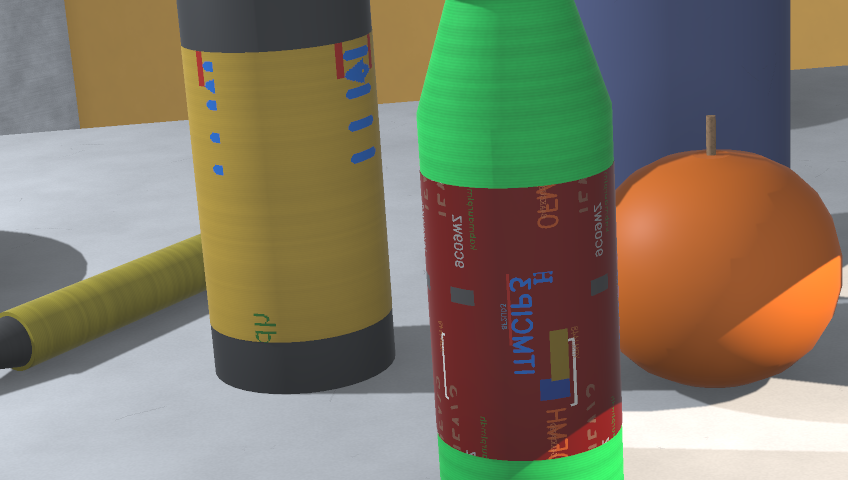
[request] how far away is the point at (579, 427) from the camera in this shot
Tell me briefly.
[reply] 34.9 cm.
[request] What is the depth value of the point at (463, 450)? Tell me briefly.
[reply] 35.4 cm from the camera.
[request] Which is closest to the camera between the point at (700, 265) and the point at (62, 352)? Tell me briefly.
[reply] The point at (700, 265), by the look of it.
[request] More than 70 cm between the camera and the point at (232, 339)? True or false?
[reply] False
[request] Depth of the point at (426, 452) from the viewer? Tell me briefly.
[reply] Estimated at 39.3 cm.
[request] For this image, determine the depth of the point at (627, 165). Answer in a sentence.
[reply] Its depth is about 47.5 cm.
